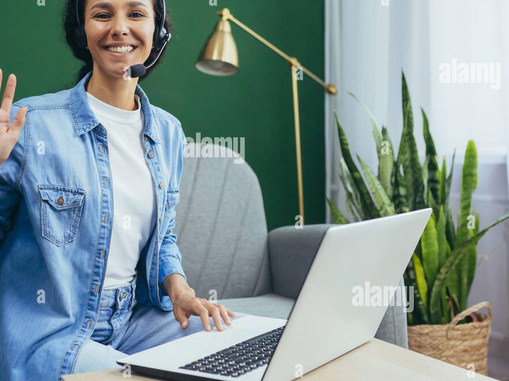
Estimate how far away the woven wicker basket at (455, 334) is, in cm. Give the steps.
Endpoints: (408, 338), (489, 338)
Physical size ≈ 27.1 cm
Size in pixels = 489 − 408 = 81 px
Focal length ≈ 610 px
Distance from the camera = focal length × physical size / size in pixels = 610 × 27.1 / 81 = 204.1 cm
